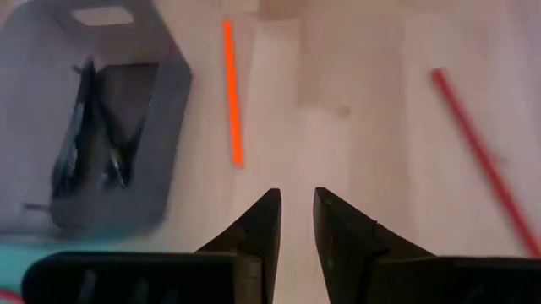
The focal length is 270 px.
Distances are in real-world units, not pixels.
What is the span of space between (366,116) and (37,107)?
34.4 cm

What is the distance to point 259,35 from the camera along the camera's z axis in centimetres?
27.9

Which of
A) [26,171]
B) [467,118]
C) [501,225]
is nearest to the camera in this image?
[501,225]

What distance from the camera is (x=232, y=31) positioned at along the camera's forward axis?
0.286 meters

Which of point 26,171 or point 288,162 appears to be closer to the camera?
point 288,162

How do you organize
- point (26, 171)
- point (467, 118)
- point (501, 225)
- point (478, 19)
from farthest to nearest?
point (26, 171) → point (478, 19) → point (467, 118) → point (501, 225)

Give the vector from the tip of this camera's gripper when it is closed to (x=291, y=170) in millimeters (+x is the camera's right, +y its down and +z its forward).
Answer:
(5, -6, 122)

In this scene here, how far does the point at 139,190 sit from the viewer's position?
0.813 ft

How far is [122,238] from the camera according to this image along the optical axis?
0.240 m

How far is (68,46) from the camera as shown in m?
0.293

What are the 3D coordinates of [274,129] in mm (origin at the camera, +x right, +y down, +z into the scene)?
(1, -22, 246)

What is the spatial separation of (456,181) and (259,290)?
0.211 metres

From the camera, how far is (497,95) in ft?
0.717

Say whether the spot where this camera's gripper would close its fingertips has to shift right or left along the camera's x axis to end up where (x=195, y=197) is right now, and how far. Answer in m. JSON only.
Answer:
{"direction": "left", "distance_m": 0.078}

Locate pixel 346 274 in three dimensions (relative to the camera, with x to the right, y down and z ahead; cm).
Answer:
(1.9, 3.2, 7.1)

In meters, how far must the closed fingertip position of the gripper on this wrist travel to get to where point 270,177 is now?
0.124

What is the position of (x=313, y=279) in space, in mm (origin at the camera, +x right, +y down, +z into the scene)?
(30, 94, 204)

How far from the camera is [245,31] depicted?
284 mm

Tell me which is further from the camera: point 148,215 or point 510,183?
point 148,215

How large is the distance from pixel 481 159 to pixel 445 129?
0.034m

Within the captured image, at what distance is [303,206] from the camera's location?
22.1 cm

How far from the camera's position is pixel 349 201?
216 mm

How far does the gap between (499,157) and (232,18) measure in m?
0.274

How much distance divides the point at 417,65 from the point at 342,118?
0.082 meters

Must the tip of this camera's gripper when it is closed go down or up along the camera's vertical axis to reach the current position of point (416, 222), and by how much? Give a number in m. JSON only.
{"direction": "down", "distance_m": 0.032}

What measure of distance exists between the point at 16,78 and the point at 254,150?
0.298 m
